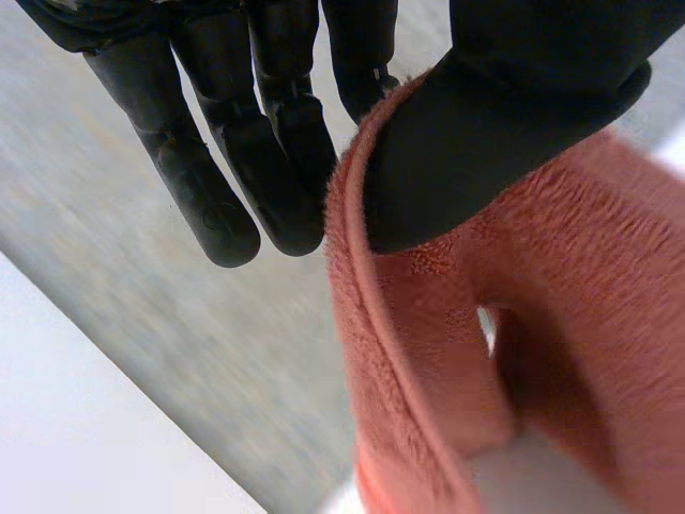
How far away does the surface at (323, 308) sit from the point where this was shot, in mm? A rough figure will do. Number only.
602
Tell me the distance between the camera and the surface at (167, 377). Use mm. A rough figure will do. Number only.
596
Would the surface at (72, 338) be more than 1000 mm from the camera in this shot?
Nope.
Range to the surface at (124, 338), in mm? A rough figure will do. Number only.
597
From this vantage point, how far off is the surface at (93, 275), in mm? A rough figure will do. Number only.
599
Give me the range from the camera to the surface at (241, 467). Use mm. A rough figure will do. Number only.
593
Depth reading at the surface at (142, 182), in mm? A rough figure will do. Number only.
604
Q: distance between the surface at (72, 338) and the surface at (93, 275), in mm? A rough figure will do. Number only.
91
